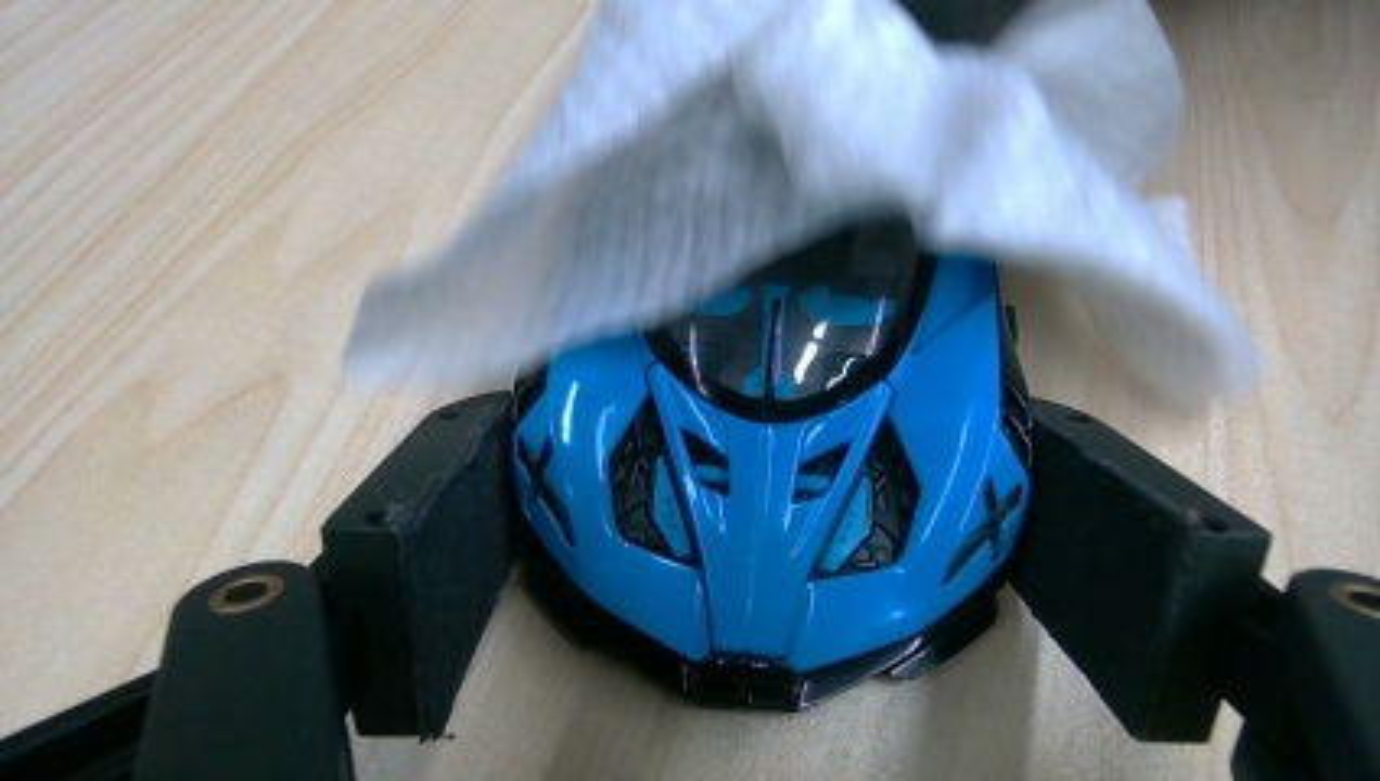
The blue toy car lies at roughly 0.08 metres from the camera.
For the blue toy car, the width is 0.06 metres.
